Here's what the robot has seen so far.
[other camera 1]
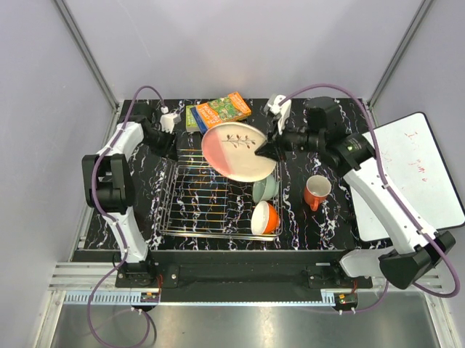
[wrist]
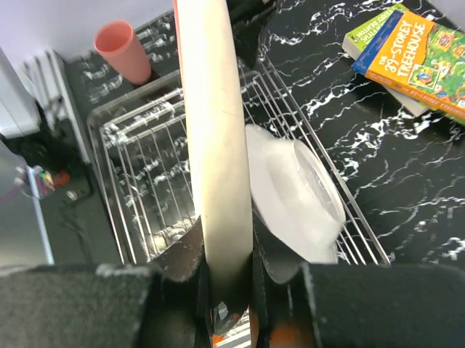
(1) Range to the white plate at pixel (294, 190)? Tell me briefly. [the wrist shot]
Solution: Measured from the camera, the white plate at pixel (294, 190) is 29.0 cm away.
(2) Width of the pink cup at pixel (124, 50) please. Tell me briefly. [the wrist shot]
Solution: The pink cup at pixel (124, 50) has a width of 7.3 cm.
